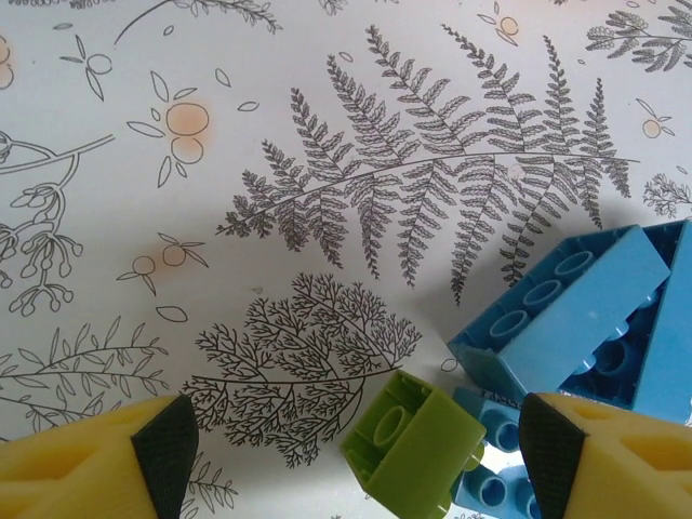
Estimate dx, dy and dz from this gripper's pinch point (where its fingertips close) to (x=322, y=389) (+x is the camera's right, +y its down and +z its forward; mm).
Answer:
(-10, 7, 40)

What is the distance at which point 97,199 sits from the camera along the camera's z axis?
12.5 cm

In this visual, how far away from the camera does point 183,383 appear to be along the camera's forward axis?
0.12m

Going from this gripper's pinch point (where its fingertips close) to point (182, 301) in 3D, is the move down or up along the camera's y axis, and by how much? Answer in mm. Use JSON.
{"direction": "up", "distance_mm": 22}

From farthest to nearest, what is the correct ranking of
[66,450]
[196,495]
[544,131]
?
[544,131]
[196,495]
[66,450]

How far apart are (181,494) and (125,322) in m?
0.06

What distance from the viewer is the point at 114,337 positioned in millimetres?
122

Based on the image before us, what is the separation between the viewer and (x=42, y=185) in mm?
122

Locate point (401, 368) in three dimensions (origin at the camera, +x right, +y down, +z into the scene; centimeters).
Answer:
(1.7, 3.6, 14.0)

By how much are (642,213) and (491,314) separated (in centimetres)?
8.1

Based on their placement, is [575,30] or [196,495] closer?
[196,495]

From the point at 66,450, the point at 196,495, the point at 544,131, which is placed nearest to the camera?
the point at 66,450

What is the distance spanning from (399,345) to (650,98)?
0.15m

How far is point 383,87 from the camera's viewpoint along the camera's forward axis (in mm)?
148

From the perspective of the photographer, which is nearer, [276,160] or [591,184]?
[276,160]

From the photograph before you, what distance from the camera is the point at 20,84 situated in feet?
0.40

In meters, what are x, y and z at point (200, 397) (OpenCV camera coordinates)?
(-0.045, 0.041, 0.126)

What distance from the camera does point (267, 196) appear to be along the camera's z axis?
0.14 metres

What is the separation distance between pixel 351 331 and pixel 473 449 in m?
0.05

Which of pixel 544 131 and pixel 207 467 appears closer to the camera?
pixel 207 467

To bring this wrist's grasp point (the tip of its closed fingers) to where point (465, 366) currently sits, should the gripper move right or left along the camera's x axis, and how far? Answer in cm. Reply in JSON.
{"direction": "right", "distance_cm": 3.7}

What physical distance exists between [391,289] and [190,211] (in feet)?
0.23

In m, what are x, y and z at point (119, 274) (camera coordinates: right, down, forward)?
(-0.068, 0.004, 0.124)

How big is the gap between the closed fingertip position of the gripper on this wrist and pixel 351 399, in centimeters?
4.3

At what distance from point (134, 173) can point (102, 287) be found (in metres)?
0.04

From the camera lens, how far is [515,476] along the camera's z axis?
0.13m

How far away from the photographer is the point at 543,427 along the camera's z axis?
84 millimetres
